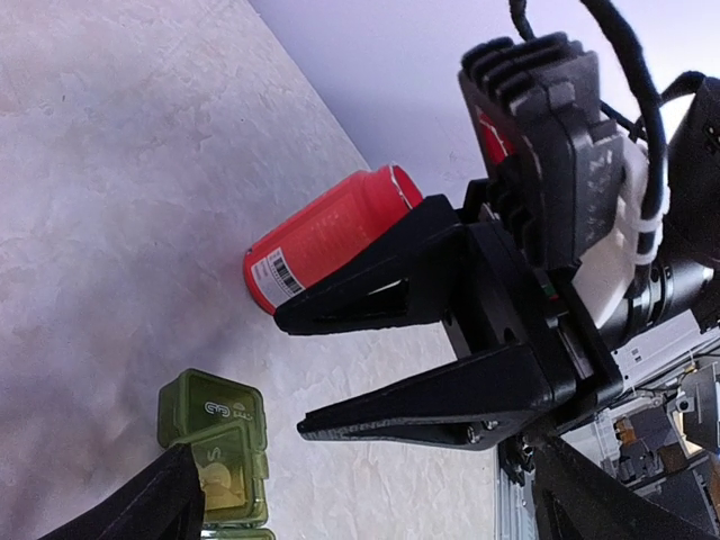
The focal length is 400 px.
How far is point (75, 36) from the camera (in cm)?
17.4
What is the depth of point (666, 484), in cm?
239.6
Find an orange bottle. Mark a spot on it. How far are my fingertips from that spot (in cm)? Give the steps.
Where the fingertips would meet: pixel (366, 467), depth ~ 9.4 cm
Orange bottle: pixel (318, 241), depth ~ 20.0 cm
Forward = object depth - fingertip depth = 20.0 - 9.4 = 10.6 cm
Right of the fingertips ~ -2.3 cm
Down from the fingertips ~ -6.6 cm
Straight-line distance = sqrt(forward**2 + right**2 + down**2) = sqrt(10.6**2 + (-2.3)**2 + (-6.6)**2) = 12.7 cm
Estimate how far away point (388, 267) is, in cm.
13.9
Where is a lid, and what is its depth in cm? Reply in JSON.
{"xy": [210, 399], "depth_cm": 13.5}
